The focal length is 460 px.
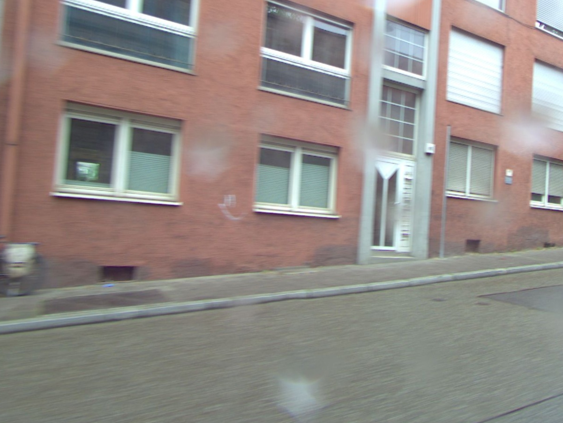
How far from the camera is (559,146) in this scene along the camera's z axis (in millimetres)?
14013

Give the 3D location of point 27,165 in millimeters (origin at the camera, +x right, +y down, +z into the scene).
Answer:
(-3924, -693, 7275)

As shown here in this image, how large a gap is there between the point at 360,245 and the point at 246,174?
122 inches

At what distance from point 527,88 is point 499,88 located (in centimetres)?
124

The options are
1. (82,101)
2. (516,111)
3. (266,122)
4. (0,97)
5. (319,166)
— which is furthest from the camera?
(516,111)

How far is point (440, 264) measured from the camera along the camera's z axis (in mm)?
9790

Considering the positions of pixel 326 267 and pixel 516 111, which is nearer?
pixel 326 267

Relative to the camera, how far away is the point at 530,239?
528 inches

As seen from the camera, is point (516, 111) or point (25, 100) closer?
point (25, 100)

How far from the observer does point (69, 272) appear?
7.62 meters

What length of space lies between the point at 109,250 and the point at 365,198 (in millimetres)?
5436

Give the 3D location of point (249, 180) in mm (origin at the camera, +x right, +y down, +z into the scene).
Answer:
(-621, -575, 9039)

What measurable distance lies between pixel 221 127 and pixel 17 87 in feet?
10.8

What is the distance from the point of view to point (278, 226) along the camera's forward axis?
937cm

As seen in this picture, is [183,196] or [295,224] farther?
[295,224]

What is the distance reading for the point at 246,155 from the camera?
899 cm

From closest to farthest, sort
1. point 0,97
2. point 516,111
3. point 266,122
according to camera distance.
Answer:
point 0,97, point 266,122, point 516,111

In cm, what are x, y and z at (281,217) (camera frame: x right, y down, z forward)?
(0, 11, 941)

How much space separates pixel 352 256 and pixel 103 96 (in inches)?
232

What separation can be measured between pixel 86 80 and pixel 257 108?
3.11 m

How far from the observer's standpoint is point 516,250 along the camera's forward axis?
480 inches

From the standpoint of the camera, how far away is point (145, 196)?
8357 millimetres

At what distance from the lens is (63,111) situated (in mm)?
7657
